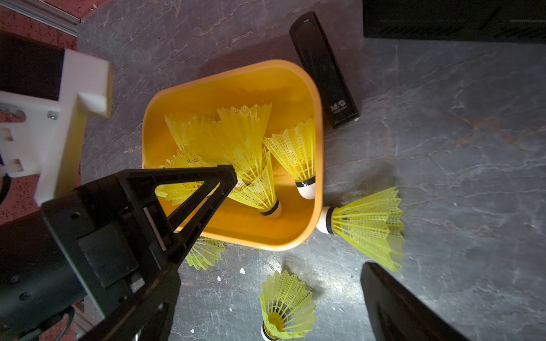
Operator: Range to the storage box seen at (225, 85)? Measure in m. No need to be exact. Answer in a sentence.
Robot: The storage box seen at (225, 85) has a depth from the camera of 0.21 m.
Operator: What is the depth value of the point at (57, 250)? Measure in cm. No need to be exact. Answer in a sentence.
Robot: The point at (57, 250) appears at a camera distance of 10 cm.
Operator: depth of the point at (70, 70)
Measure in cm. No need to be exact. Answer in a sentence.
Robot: Along the camera's viewing axis, the point at (70, 70) is 11 cm out.
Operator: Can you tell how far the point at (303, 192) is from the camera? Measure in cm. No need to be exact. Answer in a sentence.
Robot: From the lens, the point at (303, 192) is about 21 cm away.
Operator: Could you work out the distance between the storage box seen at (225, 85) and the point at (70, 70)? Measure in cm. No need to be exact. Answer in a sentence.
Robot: In the real scene, the storage box seen at (225, 85) and the point at (70, 70) are separated by 13 cm, point to point.
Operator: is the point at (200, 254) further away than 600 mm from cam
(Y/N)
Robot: N.
